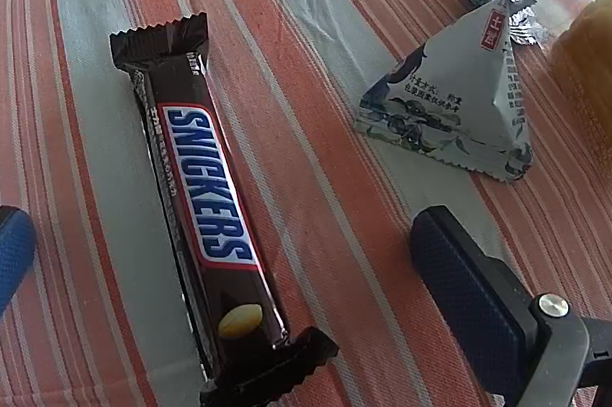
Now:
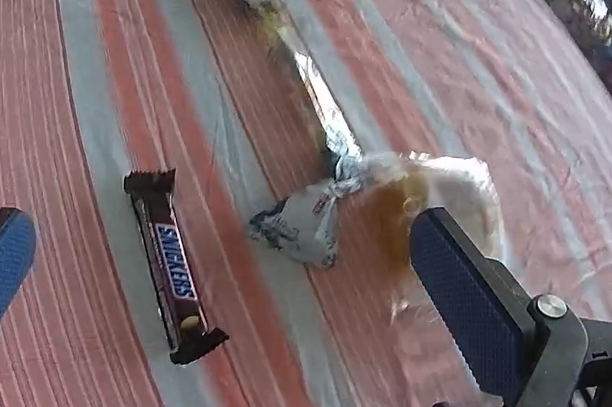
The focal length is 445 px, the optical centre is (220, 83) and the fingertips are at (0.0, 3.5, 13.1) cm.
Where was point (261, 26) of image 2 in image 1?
out of view
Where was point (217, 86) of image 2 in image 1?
out of view
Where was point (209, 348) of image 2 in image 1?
[290, 383]
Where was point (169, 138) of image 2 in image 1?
out of view
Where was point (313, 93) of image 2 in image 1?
out of view
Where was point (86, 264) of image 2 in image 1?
[45, 225]
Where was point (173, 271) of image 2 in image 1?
[200, 200]
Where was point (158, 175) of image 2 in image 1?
[173, 27]
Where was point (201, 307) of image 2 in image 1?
[269, 282]
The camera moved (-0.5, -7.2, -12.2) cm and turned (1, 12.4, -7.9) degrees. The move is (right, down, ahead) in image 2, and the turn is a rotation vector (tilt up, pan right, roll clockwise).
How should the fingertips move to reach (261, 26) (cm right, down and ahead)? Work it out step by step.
Same point in image 1: out of view, so can't triangulate
Estimated depth ≈ 35.6 cm
Right of the camera = (x − centre x) × depth ÷ focal length = (261 − 220) × 35.6 ÷ 445 = 3.3 cm
Down from the camera = (y − centre y) × depth ÷ focal length = (26 − 83) × 35.6 ÷ 445 = -4.6 cm
Offset = (right, down, depth) − fingertips = (3.3, -4.6, 35.6) − (0.0, 3.5, 13.1) = (3.3, -8.1, 22.5) cm
Between the fingers? no
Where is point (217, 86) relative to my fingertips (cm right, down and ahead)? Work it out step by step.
Same point in image 1: out of view, so can't triangulate
Estimated depth ≈ 32.0 cm
Right of the camera = (x − centre x) × depth ÷ focal length = (217 − 220) × 32.0 ÷ 445 = -0.2 cm
Down from the camera = (y − centre y) × depth ÷ focal length = (86 − 83) × 32.0 ÷ 445 = 0.2 cm
Offset = (right, down, depth) − fingertips = (-0.2, 0.2, 32.0) − (0.0, 3.5, 13.1) = (-0.2, -3.3, 18.9) cm
Between the fingers? no
